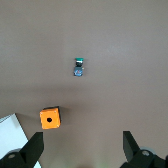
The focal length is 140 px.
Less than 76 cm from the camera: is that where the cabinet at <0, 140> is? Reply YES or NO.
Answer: YES
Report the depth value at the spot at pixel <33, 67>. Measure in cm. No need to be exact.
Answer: 62 cm
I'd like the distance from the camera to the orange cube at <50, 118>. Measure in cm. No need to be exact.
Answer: 60 cm
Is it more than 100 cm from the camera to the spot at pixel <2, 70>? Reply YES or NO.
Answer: NO
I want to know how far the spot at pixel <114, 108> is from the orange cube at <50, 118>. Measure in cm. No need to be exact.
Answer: 30 cm
